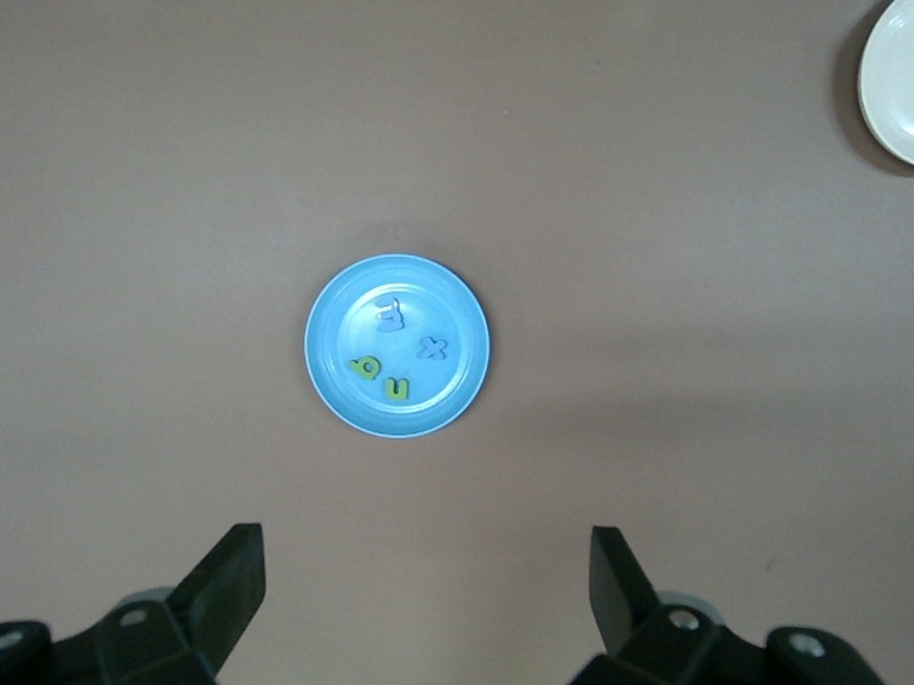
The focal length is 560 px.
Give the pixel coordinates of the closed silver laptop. not in view
